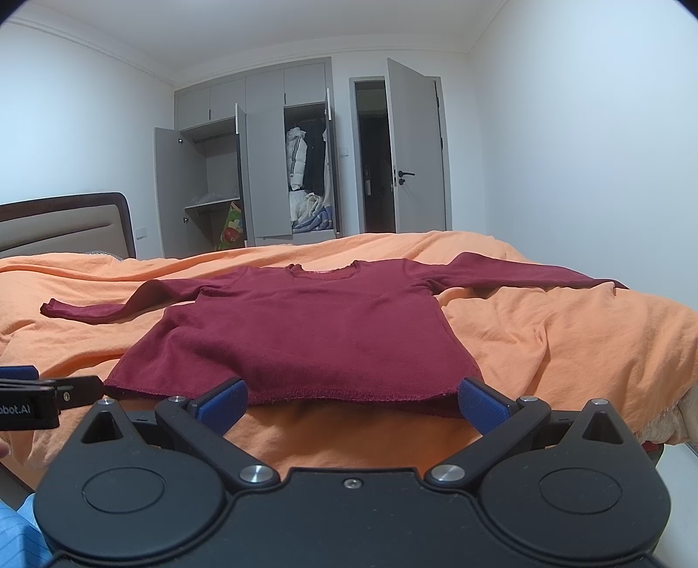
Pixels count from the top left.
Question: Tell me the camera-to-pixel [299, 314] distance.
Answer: 40.7 cm

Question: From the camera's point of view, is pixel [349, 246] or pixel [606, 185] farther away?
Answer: Pixel [606, 185]

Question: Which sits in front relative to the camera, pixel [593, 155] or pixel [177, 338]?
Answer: Pixel [177, 338]

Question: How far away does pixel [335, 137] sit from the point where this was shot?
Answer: 283.9 cm

